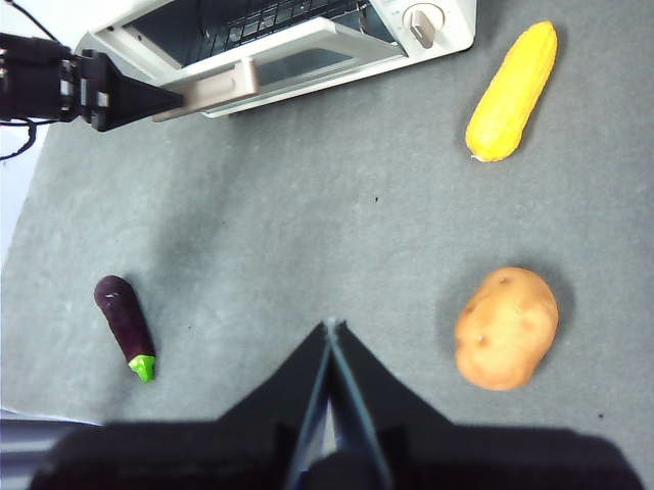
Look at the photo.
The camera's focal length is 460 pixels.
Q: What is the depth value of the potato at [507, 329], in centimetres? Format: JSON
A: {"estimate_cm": 32}
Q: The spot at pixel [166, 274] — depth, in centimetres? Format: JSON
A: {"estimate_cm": 61}
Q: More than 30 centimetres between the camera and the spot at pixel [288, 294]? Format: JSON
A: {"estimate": true}
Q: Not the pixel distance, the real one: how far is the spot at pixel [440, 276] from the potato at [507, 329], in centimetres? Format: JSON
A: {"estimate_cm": 10}
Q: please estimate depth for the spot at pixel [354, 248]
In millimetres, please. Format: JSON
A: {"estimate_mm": 474}
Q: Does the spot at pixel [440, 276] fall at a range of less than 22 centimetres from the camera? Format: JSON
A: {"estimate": false}
